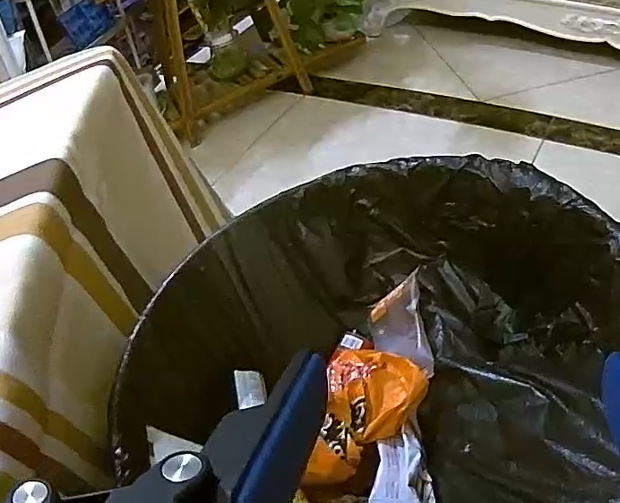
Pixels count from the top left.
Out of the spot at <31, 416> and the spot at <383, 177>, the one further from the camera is the spot at <383, 177>.
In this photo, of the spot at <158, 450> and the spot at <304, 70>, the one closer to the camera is the spot at <158, 450>.
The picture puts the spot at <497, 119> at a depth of 1.240 m.
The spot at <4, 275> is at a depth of 0.231 m.
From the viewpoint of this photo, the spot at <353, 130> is 1.340 m away.
